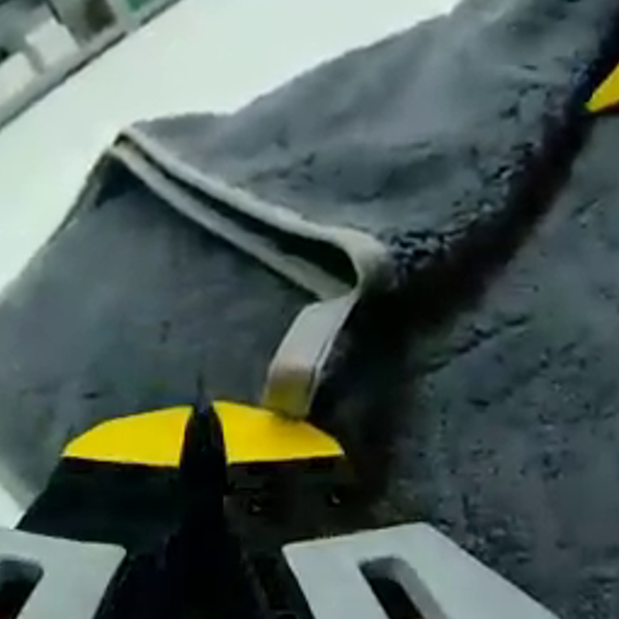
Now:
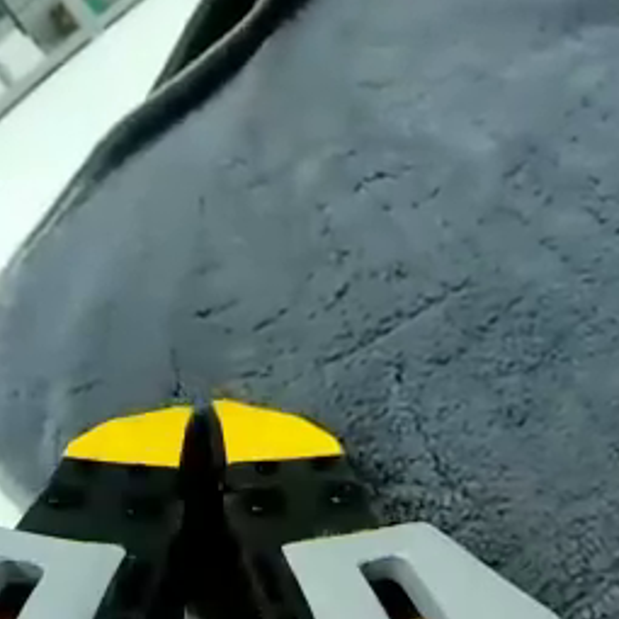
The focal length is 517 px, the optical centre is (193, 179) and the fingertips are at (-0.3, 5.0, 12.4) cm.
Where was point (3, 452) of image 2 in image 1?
[8, 447]
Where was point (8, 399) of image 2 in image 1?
[18, 395]
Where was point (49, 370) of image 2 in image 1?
[61, 369]
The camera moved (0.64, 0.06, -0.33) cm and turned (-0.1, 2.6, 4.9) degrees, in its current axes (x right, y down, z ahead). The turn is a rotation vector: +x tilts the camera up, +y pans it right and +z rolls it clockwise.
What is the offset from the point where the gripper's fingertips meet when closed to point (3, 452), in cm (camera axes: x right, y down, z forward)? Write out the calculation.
Match in image 1: (8, 447)
Lens distortion: too large to triangulate
Depth by eye: about 14.6 cm
Right of the camera: about -6.3 cm
Down from the camera: about 9.1 cm
Offset = (right, down, depth) - fingertips = (-6.3, 9.1, 14.6) - (-0.3, 5.0, 12.4) = (-6.0, 4.1, 2.2) cm
Between the fingers? no
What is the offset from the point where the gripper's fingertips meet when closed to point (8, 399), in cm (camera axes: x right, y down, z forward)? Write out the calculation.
Match in image 1: (18, 395)
Lens distortion: too large to triangulate
Depth by eye: about 16.2 cm
Right of the camera: about -6.5 cm
Down from the camera: about 7.7 cm
Offset = (right, down, depth) - fingertips = (-6.5, 7.7, 16.2) - (-0.3, 5.0, 12.4) = (-6.2, 2.7, 3.8) cm
Between the fingers? no
